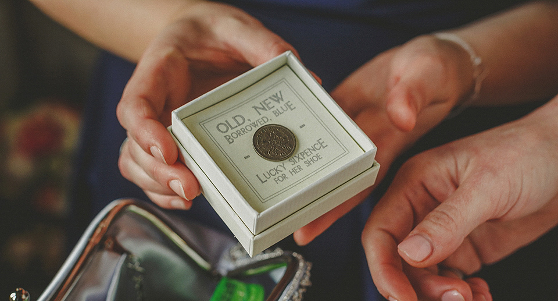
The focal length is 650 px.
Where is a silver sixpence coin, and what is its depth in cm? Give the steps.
Pixel: (274, 142)
Endpoints: (252, 138), (296, 146)
Size in the image = √((296 − 252)² + (146 − 138)²) = 45 px
Actual size ≈ 1.9 cm
Distance from the camera = focal length × actual size ÷ size in the image = 650 × 1.9 ÷ 45 = 27.4 cm
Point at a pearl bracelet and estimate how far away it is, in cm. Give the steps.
Pixel: (475, 72)
Endpoints: (458, 35), (472, 102)
Size in the image = √((472 − 458)² + (102 − 35)²) = 68 px
Actual size ≈ 4.0 cm
Distance from the camera = focal length × actual size ÷ size in the image = 650 × 4.0 ÷ 68 = 38.2 cm
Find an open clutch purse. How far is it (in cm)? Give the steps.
Pixel: (170, 262)
Endpoints: (70, 255), (307, 273)
Size in the image = √((307 − 70)² + (273 − 255)²) = 238 px
Actual size ≈ 11.0 cm
Distance from the camera = focal length × actual size ÷ size in the image = 650 × 11.0 ÷ 238 = 30.0 cm
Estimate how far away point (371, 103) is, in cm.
37.4
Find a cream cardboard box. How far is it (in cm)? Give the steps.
Pixel: (272, 151)
Endpoints: (172, 120), (373, 183)
Size in the image = √((373 − 172)² + (183 − 120)²) = 211 px
Actual size ≈ 9.0 cm
Distance from the camera = focal length × actual size ÷ size in the image = 650 × 9.0 ÷ 211 = 27.7 cm
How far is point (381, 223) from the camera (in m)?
0.30
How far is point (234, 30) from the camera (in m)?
0.33
